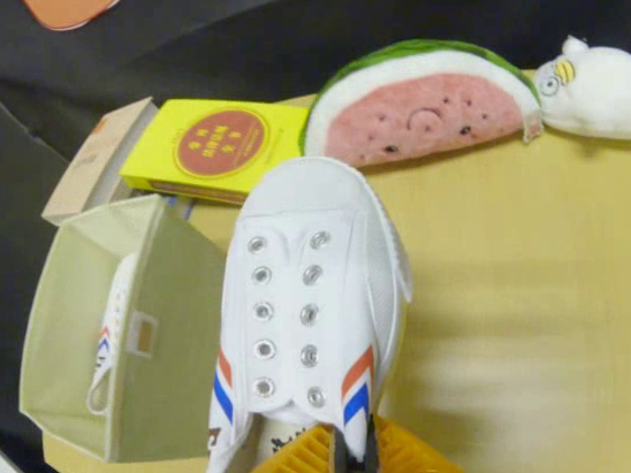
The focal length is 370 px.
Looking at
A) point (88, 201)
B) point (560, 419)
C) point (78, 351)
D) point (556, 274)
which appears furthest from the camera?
point (88, 201)

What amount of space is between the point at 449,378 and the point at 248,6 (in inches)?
26.05

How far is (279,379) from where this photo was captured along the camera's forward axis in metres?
0.138

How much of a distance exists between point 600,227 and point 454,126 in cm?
21.1

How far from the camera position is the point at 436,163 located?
43.6 cm

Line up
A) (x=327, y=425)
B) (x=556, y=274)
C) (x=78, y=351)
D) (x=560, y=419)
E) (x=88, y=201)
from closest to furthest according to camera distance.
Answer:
(x=327, y=425) → (x=560, y=419) → (x=556, y=274) → (x=78, y=351) → (x=88, y=201)

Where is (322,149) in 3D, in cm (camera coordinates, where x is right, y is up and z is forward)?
(0.7, 12.1, 43.6)

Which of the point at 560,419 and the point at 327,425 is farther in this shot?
the point at 560,419

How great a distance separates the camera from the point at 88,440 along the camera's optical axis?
250mm

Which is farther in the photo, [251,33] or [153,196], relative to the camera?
[251,33]

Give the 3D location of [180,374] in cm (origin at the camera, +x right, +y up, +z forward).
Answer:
(-13.5, -14.8, 31.8)

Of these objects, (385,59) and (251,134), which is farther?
(251,134)

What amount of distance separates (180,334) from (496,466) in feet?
1.066

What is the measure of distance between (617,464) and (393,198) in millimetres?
417

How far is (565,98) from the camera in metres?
0.335

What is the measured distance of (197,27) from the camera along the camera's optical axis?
52.7 cm

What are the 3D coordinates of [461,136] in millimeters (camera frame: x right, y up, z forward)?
(165, 137, 395)

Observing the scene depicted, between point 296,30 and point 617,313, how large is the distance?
646mm

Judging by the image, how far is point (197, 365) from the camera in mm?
344

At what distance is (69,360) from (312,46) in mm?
656

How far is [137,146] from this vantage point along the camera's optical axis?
0.506 meters

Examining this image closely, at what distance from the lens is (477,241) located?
14.27 inches

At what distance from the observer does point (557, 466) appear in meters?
0.207
